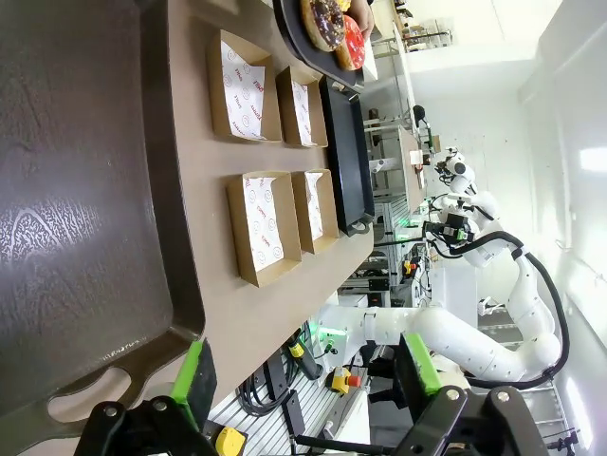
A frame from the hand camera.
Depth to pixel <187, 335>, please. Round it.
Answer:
~0.32 m
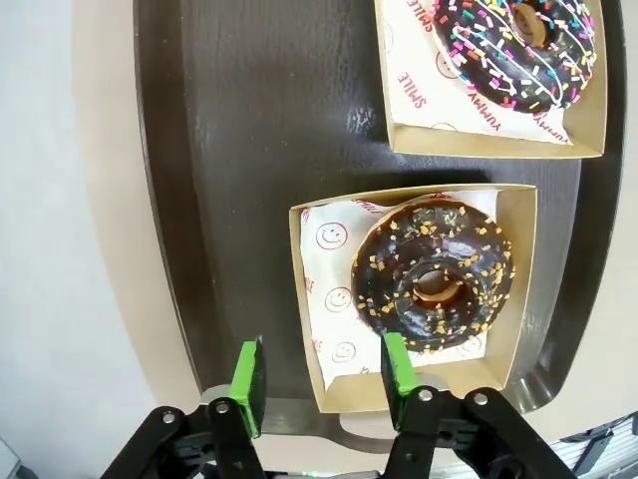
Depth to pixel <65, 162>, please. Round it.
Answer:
~0.21 m
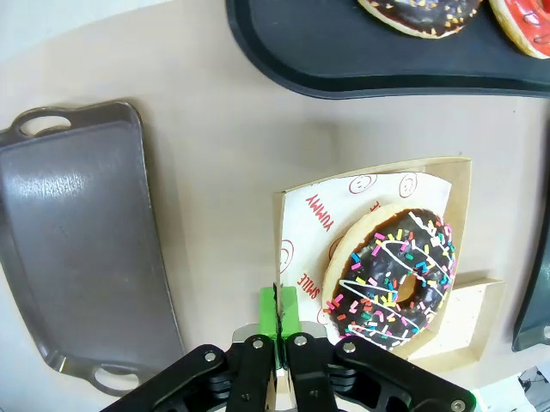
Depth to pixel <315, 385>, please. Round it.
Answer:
~0.08 m
